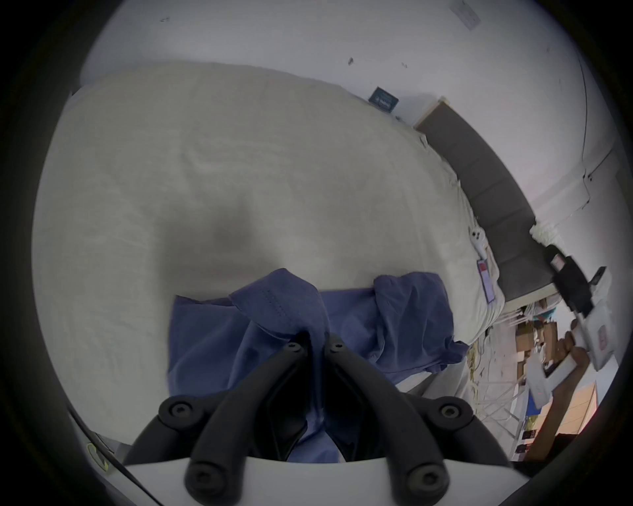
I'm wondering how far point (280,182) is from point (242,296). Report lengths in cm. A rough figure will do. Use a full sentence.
The vector from point (242,296) to point (280,182) has a length of 22cm.
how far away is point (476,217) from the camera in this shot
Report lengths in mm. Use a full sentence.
Along the camera's viewing axis, point (476,217) is 631mm out.
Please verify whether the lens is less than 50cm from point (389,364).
Yes.
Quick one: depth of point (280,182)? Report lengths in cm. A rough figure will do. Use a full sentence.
The camera sees point (280,182) at a depth of 28cm.
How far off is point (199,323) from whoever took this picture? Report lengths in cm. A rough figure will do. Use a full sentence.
Measured from the camera, point (199,323) is 15cm away.
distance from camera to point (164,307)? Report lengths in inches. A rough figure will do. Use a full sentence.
The depth of point (164,307) is 6in.
